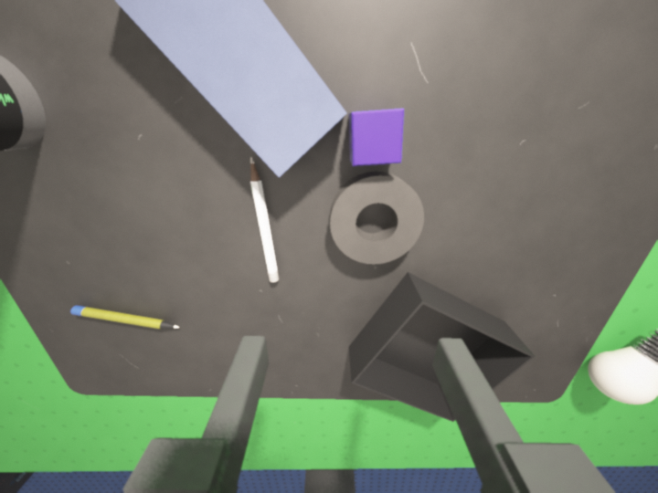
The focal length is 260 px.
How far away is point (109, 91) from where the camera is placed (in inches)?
6.99

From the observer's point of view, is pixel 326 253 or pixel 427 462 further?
pixel 427 462

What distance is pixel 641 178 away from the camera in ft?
0.652

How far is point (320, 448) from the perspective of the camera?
1.182 feet

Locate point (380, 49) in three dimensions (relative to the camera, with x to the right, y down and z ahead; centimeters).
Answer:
(3.3, -12.6, 16.6)

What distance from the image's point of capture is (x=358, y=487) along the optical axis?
1.905 meters

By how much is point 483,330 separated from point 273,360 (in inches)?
8.26

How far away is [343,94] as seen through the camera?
0.177 meters

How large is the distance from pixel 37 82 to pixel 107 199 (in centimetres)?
8.3

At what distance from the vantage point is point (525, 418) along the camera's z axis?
327mm

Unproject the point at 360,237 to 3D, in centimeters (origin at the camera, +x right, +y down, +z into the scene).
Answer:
(2.4, -0.7, 20.2)

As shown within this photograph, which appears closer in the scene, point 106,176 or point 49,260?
point 106,176

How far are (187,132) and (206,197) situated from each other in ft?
0.157

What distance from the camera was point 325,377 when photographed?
0.978 ft

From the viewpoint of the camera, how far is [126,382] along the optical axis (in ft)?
1.002

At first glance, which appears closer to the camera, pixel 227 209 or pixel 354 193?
pixel 354 193

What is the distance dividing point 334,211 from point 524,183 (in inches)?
5.87
